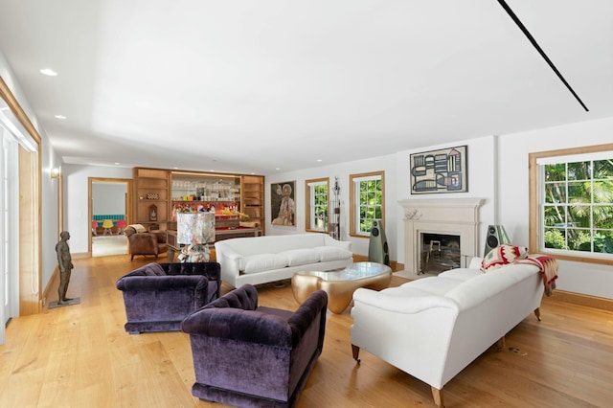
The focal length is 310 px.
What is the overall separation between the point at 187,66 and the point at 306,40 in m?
1.01

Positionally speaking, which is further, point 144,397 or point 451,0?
point 144,397

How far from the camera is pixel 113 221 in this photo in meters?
12.6

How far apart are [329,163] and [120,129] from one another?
4.56 meters

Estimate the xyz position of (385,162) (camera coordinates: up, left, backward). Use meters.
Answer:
(0.89, -1.68, -6.51)

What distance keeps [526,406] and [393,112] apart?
2.87 meters

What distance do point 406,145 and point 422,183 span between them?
771 mm

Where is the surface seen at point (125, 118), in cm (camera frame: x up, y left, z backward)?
(106, 224, -379)

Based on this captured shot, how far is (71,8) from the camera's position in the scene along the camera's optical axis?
5.54ft

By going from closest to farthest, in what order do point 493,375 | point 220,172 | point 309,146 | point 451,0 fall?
point 451,0
point 493,375
point 309,146
point 220,172

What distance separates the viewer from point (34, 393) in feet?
6.89

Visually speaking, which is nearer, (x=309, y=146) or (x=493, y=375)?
(x=493, y=375)

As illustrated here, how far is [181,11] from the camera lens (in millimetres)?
1714

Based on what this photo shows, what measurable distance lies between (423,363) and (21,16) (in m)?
3.20

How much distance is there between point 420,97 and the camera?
3.05m

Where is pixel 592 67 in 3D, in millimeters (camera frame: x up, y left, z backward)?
(1084, -2270, -2428)

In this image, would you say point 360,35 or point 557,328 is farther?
point 557,328

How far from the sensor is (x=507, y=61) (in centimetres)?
233

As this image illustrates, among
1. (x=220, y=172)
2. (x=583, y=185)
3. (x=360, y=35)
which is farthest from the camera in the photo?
(x=220, y=172)

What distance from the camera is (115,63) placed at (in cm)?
234

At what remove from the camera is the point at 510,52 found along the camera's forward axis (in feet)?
7.18

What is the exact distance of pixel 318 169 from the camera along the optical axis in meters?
8.16

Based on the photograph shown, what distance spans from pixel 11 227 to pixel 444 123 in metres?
5.28
